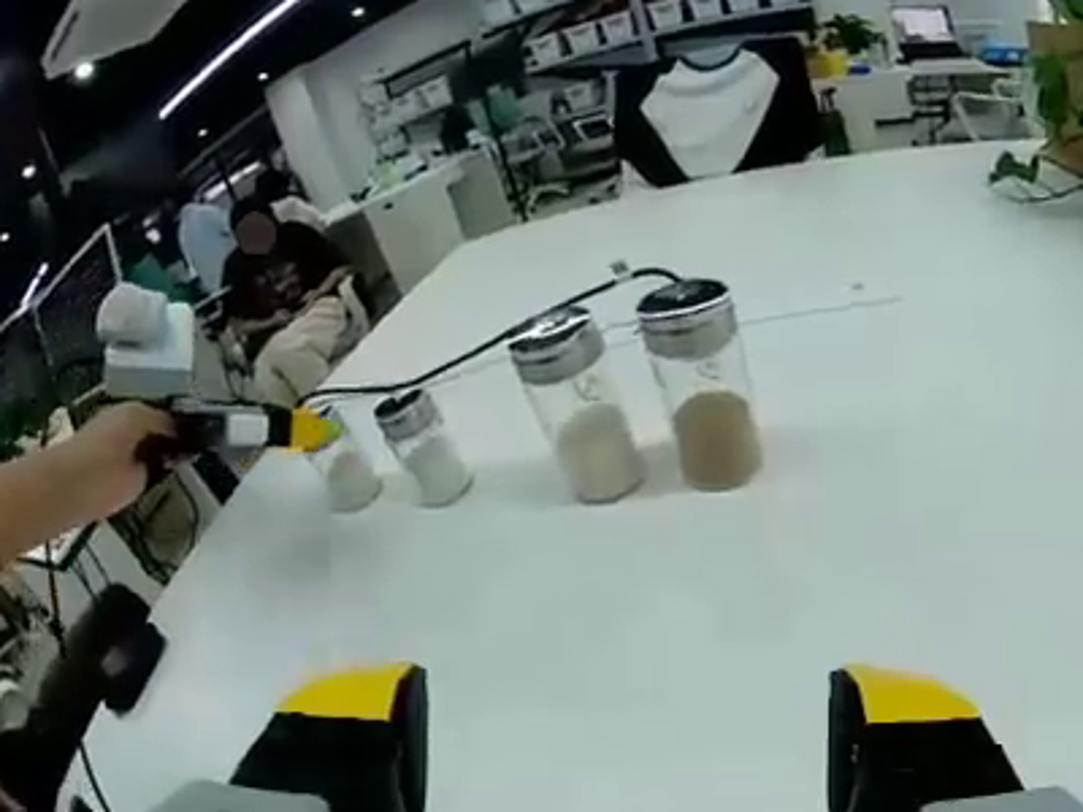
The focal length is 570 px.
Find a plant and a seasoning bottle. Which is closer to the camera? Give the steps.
Plant: at (846, 33), depth ≈ 239.4 cm
Seasoning bottle: at (559, 350), depth ≈ 32.1 cm
Compare the depths: 32.1 < 239.4
Closer: seasoning bottle
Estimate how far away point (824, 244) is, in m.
0.62
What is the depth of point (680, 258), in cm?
70.8
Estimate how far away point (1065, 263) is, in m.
0.45
